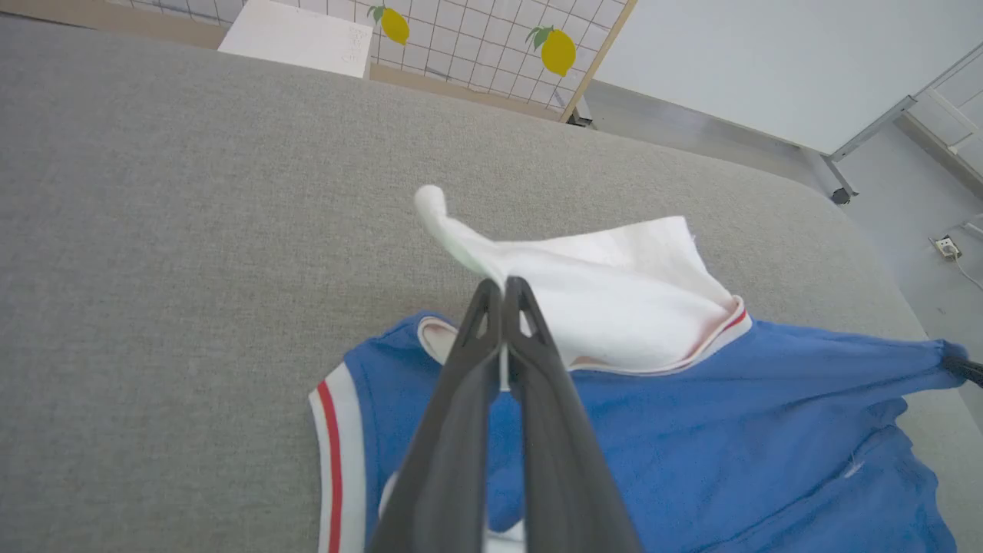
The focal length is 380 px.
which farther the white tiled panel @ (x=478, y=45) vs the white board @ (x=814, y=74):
The white board.
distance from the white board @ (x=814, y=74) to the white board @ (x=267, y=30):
1434 millimetres.
